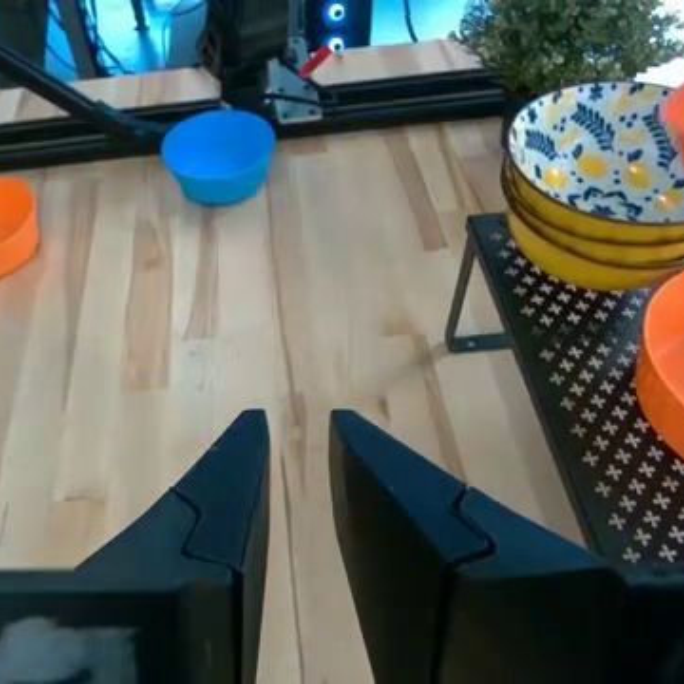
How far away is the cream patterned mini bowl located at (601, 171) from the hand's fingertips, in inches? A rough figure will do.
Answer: about 14 inches
